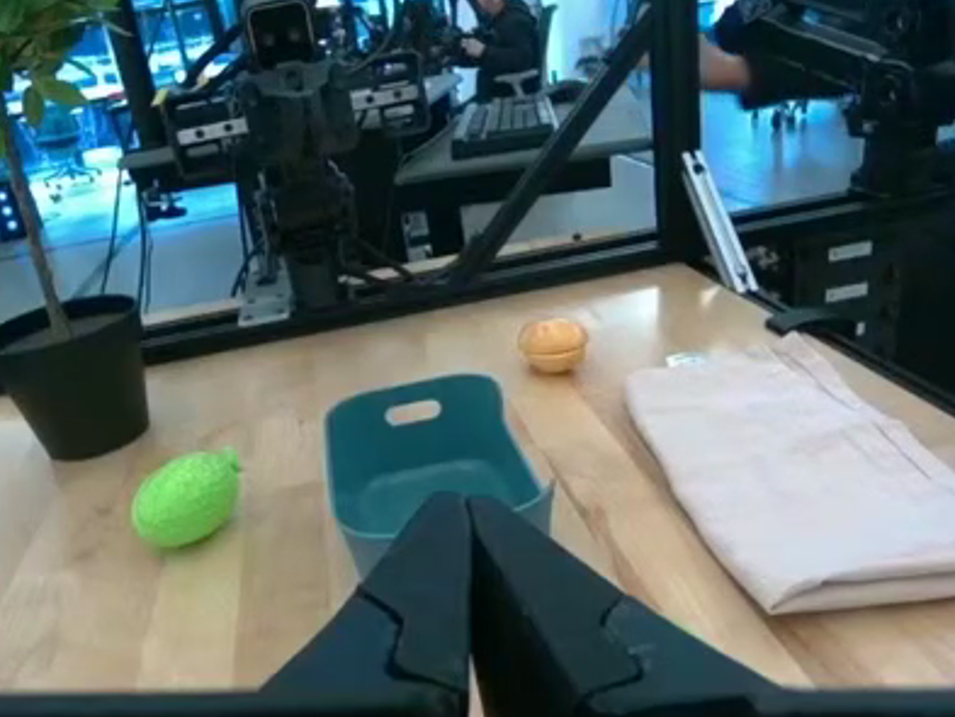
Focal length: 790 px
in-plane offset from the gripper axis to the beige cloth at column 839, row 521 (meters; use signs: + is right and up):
[0.20, -0.12]
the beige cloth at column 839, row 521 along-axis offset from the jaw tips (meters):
0.23
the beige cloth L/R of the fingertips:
right
